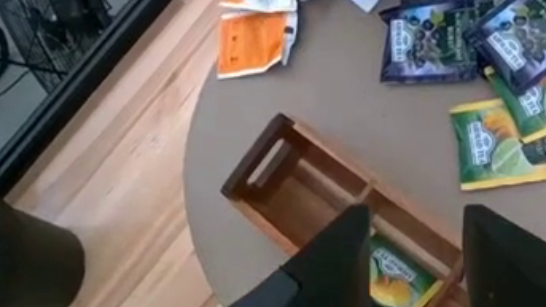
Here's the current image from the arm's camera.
> Could you tell me how far apart the surface at (148, 223) and the surface at (85, 72) really are in cm?
16.8 centimeters.
> How far would I have to move to get from the surface at (158, 269) to the surface at (241, 10) in a straight line in cm?
23.6 centimeters.
> How far from the camera would you say the surface at (142, 210) is in cm?
47.6 centimeters.
